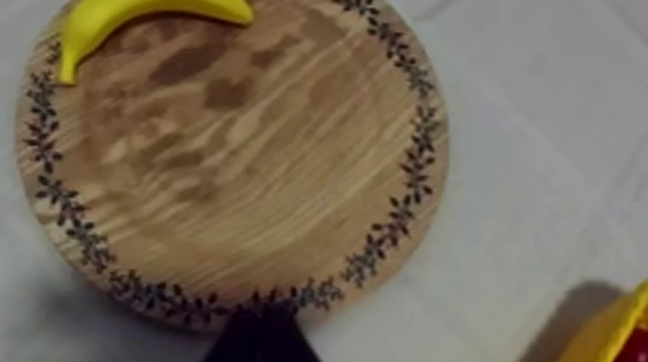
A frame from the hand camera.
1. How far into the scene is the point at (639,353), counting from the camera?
39.0 centimetres or so.
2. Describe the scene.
A round wooden board with a dark leafy border sits on a pale surface, with a banana at its upper left edge. Part of a yellow object with something red in it shows at the lower right. A dark shape, likely part of the gripper, pokes in at the bottom.
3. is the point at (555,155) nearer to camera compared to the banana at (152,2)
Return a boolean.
false
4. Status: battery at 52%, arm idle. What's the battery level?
The battery is at 52%.
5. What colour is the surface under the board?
Pale grey or off-white
